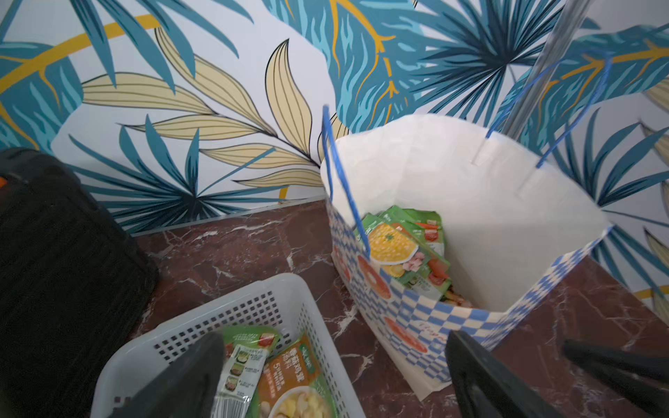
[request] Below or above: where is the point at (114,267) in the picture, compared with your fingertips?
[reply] above
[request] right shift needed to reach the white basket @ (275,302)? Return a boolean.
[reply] false
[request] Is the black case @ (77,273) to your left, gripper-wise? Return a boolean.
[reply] true
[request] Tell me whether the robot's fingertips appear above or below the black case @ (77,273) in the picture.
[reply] below
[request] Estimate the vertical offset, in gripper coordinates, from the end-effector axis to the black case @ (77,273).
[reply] down by 0.127 m
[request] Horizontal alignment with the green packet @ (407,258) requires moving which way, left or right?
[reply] right
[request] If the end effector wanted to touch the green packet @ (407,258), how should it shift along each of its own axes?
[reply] right by 0.128 m, down by 0.168 m, forward by 0.262 m
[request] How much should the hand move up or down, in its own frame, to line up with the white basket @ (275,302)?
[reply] down by 0.210 m
